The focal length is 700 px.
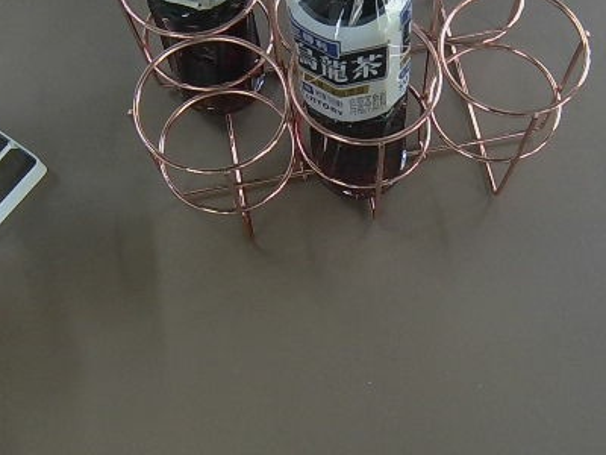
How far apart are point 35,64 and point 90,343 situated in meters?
0.220

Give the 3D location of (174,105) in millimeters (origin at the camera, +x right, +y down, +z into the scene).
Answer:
(-93, -89, 534)

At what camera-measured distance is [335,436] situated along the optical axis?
44.3cm

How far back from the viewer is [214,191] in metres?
0.508

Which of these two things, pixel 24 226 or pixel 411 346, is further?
pixel 24 226

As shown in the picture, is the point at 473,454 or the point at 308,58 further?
the point at 473,454

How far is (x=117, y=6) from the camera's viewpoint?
0.567 m

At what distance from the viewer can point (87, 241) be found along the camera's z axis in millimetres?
500

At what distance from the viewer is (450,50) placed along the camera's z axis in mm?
537

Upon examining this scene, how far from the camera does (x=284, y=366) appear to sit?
46.1 cm

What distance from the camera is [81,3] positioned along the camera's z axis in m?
0.569

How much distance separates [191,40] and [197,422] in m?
0.234

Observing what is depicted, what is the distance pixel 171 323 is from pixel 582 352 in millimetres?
274

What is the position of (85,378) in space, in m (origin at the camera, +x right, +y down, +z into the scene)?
(-0.140, 0.098, 0.466)

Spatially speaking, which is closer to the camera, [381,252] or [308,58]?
[308,58]

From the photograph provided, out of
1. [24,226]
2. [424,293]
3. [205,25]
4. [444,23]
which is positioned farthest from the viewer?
[24,226]

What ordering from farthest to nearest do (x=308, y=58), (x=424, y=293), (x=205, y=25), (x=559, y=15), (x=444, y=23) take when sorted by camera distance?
(x=559, y=15), (x=424, y=293), (x=205, y=25), (x=444, y=23), (x=308, y=58)

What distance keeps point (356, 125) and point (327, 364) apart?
160 mm

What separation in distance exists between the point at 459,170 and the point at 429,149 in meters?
0.027

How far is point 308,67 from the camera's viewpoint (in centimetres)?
37.0

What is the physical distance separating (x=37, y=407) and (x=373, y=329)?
221 millimetres

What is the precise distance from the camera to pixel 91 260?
0.495m

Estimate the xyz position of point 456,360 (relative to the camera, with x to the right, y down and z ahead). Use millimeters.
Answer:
(101, 87, 455)
